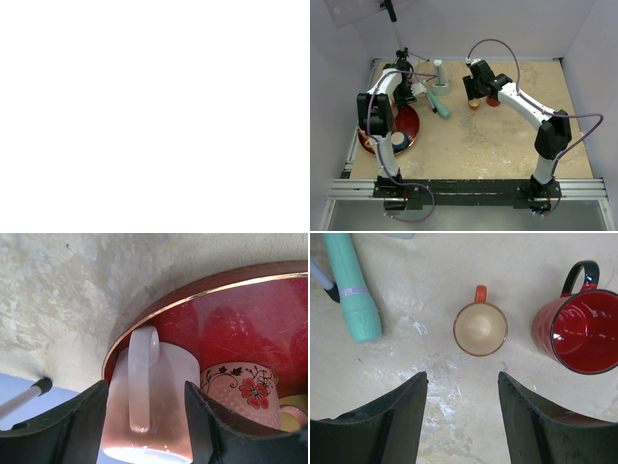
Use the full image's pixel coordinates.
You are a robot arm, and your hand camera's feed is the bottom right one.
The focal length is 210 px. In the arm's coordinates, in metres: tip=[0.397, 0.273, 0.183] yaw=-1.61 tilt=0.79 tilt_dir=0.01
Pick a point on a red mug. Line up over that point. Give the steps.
Red mug: at (588, 329)
Spot straight below the gripper: (466, 366)
Gap right in the picture ≈ 0.167 m
Gap up in the picture ≈ 0.053 m
Picture right, in the arm's axes = (cos(yaw), sin(yaw)) = (cos(-1.61), sin(-1.61)) = (-0.039, -0.999)
Picture up, in the arm's axes = (-sin(yaw), cos(yaw)) = (0.999, -0.039)
Move = gap right × picture right + gap up × picture up = 0.167 × (-0.039, -0.999) + 0.053 × (0.999, -0.039) = (0.046, -0.169) m
New position = tip + move = (0.397, 0.273) + (0.046, -0.169) = (0.443, 0.104) m
Length of the move = √(0.046² + (-0.169)²) = 0.175 m
Lined up to begin with (within 0.02 m)? 0.175 ≥ 0.02, so no
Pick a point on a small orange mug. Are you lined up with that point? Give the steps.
Small orange mug: at (480, 328)
Spot straight below the gripper: (466, 366)
Gap right in the picture ≈ 0.020 m
Gap up in the picture ≈ 0.054 m
Picture right, in the arm's axes = (cos(yaw), sin(yaw)) = (cos(-1.61), sin(-1.61)) = (-0.039, -0.999)
Picture up, in the arm's axes = (-sin(yaw), cos(yaw)) = (0.999, -0.039)
Move = gap right × picture right + gap up × picture up = 0.020 × (-0.039, -0.999) + 0.054 × (0.999, -0.039) = (0.053, -0.022) m
New position = tip + move = (0.397, 0.273) + (0.053, -0.022) = (0.450, 0.251) m
Length of the move = √(0.053² + (-0.022)²) = 0.057 m
Lined up (within 0.02 m)? 0.057 ≥ 0.02, so no
